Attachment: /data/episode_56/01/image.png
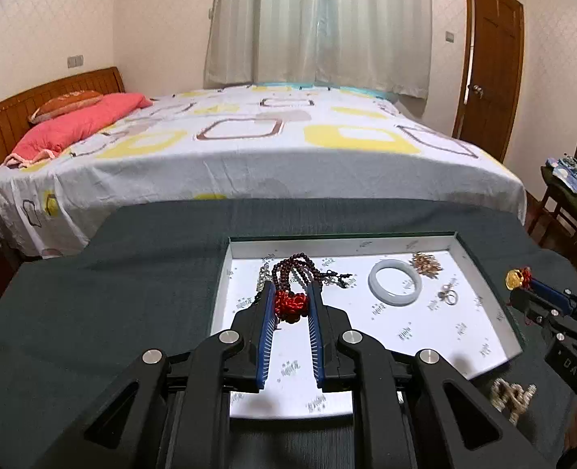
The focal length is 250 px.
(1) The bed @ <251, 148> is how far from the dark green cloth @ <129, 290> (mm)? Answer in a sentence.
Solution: The Euclidean distance from the dark green cloth @ <129, 290> to the bed @ <251, 148> measures 338 millimeters.
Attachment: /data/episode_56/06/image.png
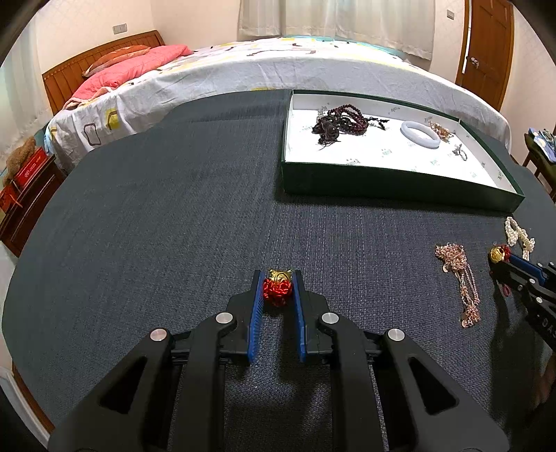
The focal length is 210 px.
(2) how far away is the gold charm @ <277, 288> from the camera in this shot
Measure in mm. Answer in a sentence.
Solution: From the viewpoint of this photo, the gold charm @ <277, 288> is 117 millimeters away.
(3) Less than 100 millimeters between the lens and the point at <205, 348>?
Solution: Yes
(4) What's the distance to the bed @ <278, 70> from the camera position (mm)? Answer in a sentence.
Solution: From the viewpoint of this photo, the bed @ <278, 70> is 423 millimeters away.
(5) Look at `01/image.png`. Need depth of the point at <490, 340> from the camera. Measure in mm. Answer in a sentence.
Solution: The estimated depth of the point at <490, 340> from the camera is 203 millimeters.
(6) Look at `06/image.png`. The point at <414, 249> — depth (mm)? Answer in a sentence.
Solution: From the look of it, the point at <414, 249> is 145 millimeters from the camera.
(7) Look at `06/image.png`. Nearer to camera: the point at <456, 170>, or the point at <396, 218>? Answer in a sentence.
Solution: When the point at <456, 170> and the point at <396, 218> are compared by distance to the camera, the closer is the point at <396, 218>.
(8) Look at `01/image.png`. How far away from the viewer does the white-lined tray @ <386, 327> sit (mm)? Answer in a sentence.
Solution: Seen from the camera, the white-lined tray @ <386, 327> lies at a depth of 239 millimeters.
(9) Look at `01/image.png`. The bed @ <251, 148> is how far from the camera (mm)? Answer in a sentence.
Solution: Seen from the camera, the bed @ <251, 148> lies at a depth of 466 millimeters.
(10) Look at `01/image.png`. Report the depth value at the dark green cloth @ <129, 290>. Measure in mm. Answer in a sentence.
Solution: The scene depth at the dark green cloth @ <129, 290> is 268 millimeters.
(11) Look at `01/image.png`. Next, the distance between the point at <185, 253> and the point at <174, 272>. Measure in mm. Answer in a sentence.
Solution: distance from the point at <185, 253> to the point at <174, 272> is roughly 41 millimeters
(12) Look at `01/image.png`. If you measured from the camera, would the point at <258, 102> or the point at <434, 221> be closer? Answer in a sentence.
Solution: Of the point at <258, 102> and the point at <434, 221>, the camera is closer to the point at <434, 221>.
